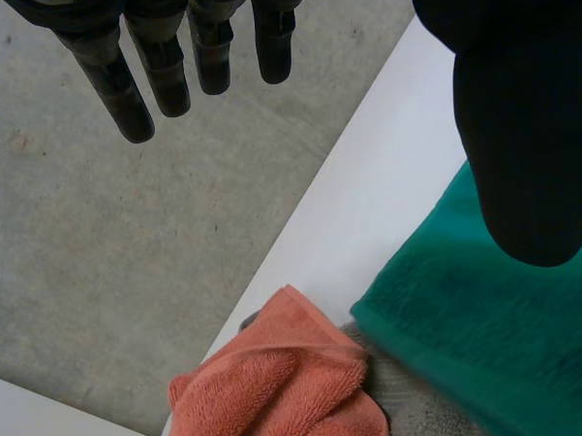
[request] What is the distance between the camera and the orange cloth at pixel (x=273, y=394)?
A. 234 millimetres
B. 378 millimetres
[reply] A
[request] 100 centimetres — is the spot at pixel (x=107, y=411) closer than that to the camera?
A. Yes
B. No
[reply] A
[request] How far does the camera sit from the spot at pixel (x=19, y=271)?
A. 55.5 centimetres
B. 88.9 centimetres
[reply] A
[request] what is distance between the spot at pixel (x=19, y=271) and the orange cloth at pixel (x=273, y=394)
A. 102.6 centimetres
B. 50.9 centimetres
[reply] B
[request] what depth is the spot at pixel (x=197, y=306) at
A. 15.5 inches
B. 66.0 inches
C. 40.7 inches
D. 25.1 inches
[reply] D
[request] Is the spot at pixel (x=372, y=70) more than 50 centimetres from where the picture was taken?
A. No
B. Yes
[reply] B
